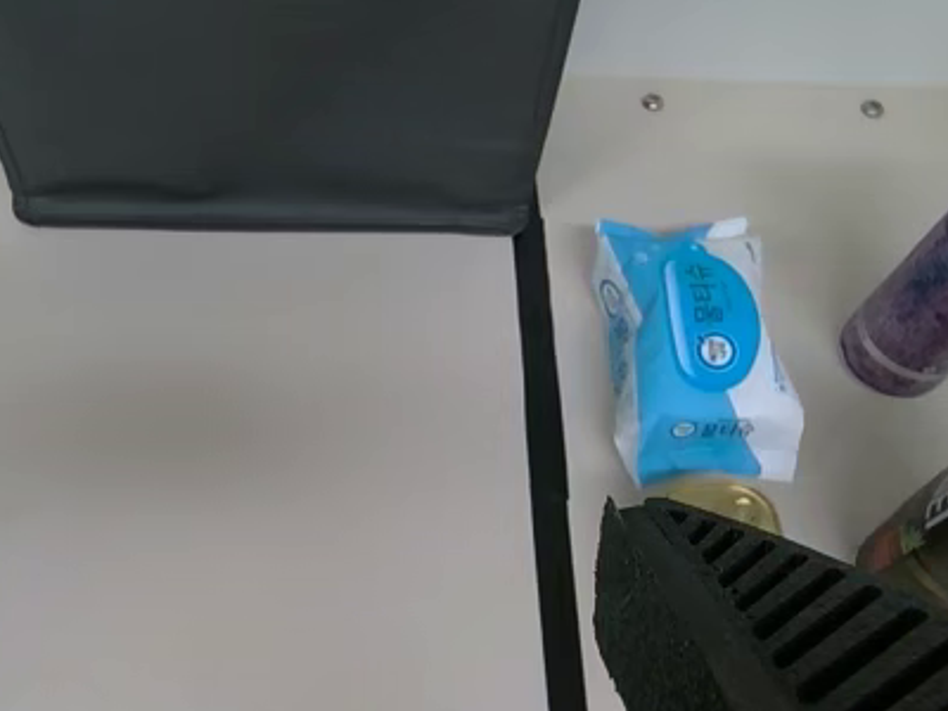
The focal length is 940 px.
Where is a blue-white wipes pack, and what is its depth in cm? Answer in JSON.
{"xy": [709, 404], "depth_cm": 44.5}
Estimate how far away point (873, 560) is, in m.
0.447
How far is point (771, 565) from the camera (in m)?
0.095
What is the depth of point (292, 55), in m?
0.436
